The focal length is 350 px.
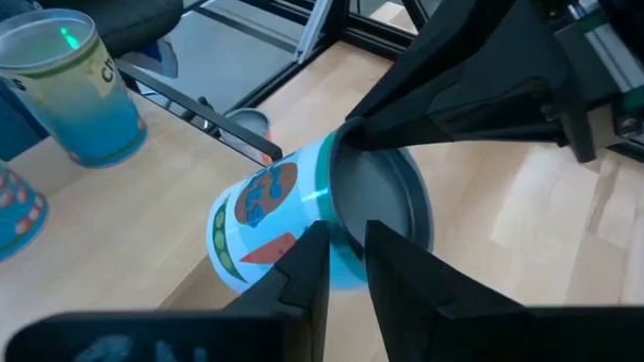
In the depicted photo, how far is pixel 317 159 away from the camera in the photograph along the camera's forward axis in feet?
0.392

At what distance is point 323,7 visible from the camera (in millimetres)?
590

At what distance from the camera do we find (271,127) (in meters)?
0.520

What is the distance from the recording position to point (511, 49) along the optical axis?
0.291 ft

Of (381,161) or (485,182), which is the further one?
(485,182)

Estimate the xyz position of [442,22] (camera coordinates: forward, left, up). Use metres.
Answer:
(0.112, -0.039, 0.052)

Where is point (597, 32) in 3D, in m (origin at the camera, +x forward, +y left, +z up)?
(0.086, -0.069, 0.037)

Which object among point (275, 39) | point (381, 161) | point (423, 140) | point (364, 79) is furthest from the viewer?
point (275, 39)

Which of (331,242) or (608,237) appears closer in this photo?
(331,242)

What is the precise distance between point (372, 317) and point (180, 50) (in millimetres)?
2016

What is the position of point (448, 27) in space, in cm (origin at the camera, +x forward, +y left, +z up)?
(11.0, -4.1, 4.9)

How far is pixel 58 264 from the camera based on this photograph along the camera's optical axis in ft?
0.757

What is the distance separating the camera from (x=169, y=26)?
95.0cm

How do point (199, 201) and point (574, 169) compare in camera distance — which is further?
point (574, 169)

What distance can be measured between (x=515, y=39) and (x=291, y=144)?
1.387 feet

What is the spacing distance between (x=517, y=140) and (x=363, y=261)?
71 millimetres

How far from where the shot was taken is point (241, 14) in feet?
7.224

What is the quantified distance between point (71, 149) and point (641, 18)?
1.075 ft

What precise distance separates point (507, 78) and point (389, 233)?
5.2cm

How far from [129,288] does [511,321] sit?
241mm

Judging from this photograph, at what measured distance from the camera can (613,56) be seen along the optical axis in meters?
0.083

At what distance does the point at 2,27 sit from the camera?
222 mm

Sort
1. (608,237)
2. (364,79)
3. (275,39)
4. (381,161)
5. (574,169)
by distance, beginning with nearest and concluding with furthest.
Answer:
(381,161), (608,237), (574,169), (364,79), (275,39)
